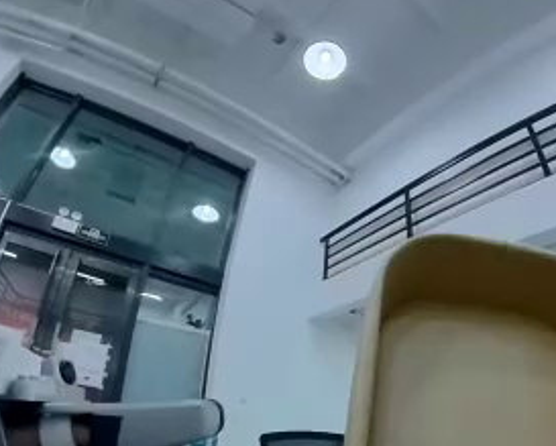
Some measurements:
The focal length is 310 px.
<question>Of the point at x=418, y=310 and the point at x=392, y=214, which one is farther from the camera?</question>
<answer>the point at x=392, y=214</answer>
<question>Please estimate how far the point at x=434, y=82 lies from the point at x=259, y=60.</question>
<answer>approx. 7.4 ft</answer>
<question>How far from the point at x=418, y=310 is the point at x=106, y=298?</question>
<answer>approx. 12.0 ft</answer>
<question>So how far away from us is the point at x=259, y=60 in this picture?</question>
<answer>approx. 14.1 ft</answer>
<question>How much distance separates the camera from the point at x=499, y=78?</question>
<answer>approx. 9.7 ft</answer>
